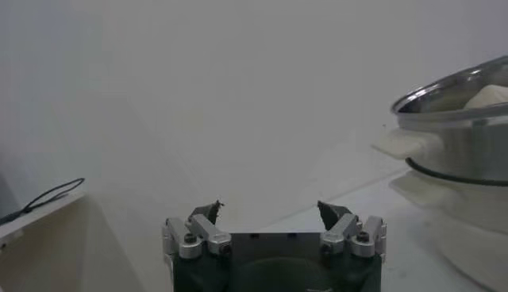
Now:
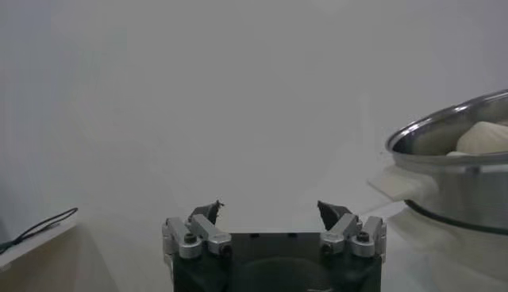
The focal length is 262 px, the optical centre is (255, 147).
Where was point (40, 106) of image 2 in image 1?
[43, 78]
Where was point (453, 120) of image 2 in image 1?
[462, 85]
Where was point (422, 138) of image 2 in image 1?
[429, 104]
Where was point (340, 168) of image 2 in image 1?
[344, 141]
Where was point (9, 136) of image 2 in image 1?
[14, 108]
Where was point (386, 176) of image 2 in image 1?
[391, 138]
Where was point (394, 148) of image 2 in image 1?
[399, 111]
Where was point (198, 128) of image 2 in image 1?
[202, 99]
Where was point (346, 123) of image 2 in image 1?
[351, 95]
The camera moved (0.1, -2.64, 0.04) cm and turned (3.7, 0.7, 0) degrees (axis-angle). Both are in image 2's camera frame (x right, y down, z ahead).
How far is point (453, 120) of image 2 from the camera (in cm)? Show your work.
Same point in image 1: (462, 85)
Lens distortion: small
Corrected for the turn = (462, 85) rotated by (-3.7, -0.7, 0) degrees = (454, 103)
Shift in y = 103 - 120 = -17 px
Pixels from centre = 103 - 147 = -44 px
Depth = (focal length × move down - pixels from centre × move ahead) / shift = (262 × (-2.64) - (-44) × 0.04) / (-17) = (-691.68 - (-1.76)) / (-17) = -689.92 / (-17) = 40.6 cm
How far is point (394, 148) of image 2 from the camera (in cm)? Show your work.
Same point in image 1: (399, 111)
Lens distortion: small
Corrected for the turn = (399, 111) rotated by (-3.7, -0.7, 0) degrees = (394, 128)
Shift in y = 128 - 148 = -20 px
Pixels from centre = 128 - 147 = -19 px
Depth = (focal length × move down - pixels from centre × move ahead) / shift = (262 × (-2.64) - (-19) × 0.04) / (-20) = (-691.68 - (-0.76)) / (-20) = -690.92 / (-20) = 34.5 cm
